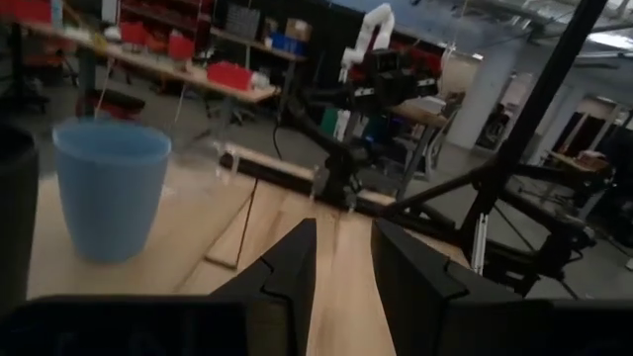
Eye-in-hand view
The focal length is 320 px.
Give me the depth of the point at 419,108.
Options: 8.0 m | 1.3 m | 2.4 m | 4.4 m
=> 2.4 m
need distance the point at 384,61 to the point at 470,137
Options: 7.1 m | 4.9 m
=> 4.9 m
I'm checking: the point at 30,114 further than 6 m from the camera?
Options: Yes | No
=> No
